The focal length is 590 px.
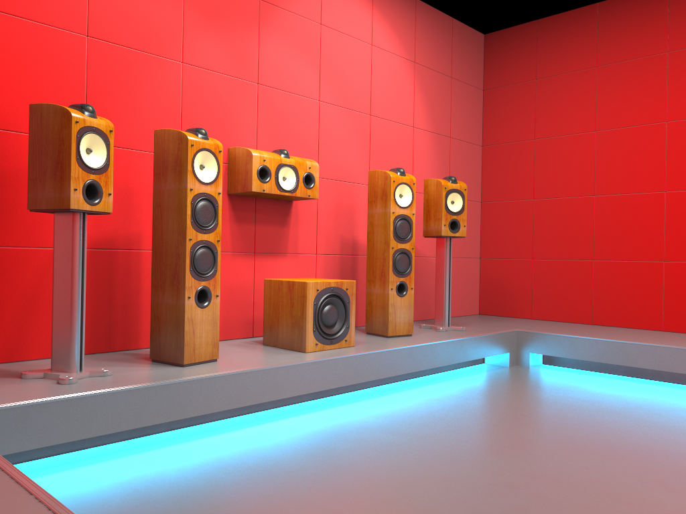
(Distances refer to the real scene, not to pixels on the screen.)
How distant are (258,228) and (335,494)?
197cm

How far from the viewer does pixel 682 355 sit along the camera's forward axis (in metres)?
3.44

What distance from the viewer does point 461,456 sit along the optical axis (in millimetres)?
2218

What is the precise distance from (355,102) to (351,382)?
80.6 inches

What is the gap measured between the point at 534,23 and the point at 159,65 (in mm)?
3330

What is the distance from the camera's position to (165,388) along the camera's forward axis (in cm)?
223

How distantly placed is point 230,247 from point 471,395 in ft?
5.14

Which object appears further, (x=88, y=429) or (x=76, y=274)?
(x=76, y=274)

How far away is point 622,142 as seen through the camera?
4457 millimetres

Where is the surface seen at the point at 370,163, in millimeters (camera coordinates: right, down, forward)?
(193, -665, 4225)

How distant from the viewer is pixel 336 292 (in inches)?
123

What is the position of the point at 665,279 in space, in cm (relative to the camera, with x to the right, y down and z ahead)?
(230, 16, 424)

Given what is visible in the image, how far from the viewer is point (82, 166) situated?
7.30ft

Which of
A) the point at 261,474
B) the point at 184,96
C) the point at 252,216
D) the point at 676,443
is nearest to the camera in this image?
the point at 261,474

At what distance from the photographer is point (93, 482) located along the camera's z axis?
6.21 feet

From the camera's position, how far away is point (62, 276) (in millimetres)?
2286

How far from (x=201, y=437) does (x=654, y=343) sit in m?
2.76

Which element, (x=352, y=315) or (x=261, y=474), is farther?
(x=352, y=315)

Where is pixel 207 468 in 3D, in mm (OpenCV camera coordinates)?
(-466, 726, 2042)

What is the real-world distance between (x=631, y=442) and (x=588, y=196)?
2.63 meters

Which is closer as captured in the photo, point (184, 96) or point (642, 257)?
point (184, 96)

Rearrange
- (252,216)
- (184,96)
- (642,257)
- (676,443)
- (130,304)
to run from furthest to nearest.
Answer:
1. (642,257)
2. (252,216)
3. (184,96)
4. (130,304)
5. (676,443)

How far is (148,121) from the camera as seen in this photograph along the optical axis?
3015 mm
